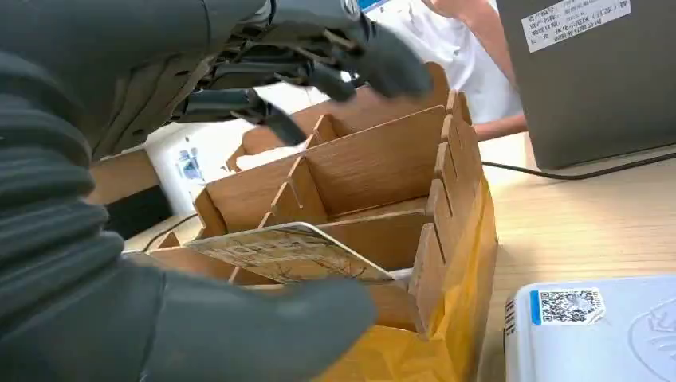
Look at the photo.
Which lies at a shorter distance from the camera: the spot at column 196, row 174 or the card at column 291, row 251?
The card at column 291, row 251, by the look of it.

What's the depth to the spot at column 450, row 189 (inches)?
I'd estimate 6.1 inches.

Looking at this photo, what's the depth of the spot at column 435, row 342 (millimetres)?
119 millimetres, roughly.

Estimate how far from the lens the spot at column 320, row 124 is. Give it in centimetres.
Somewhere near 25.1 centimetres.

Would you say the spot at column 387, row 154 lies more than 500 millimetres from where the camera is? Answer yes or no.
no

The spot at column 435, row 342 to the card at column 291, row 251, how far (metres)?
It's about 0.060 metres.

